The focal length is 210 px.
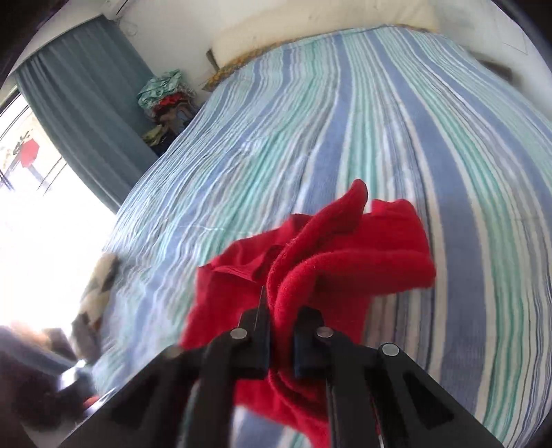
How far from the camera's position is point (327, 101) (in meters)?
0.593

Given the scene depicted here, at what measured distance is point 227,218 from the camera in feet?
1.327

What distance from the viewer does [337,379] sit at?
0.170ft

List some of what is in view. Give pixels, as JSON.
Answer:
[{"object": "blue curtain", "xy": [83, 103]}, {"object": "red sweater", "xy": [331, 262]}]

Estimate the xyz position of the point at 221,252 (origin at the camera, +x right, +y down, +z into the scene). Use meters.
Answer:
(-0.098, 0.027, 0.357)

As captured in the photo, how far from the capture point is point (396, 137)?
1.071ft

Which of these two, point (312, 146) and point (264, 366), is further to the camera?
point (312, 146)

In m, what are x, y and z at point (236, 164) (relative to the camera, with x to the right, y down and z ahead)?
(-0.109, -0.191, 0.530)

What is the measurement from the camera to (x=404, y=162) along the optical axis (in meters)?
0.287

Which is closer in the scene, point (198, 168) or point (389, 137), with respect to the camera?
point (389, 137)

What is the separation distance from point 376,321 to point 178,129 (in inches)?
85.72

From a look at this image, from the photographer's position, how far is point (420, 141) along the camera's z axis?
11.56 inches

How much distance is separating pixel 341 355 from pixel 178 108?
7.354ft

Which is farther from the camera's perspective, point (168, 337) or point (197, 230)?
point (197, 230)

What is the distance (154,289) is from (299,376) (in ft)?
1.399

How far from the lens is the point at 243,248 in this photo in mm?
319

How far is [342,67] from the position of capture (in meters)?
0.746

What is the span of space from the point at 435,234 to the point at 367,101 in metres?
0.490
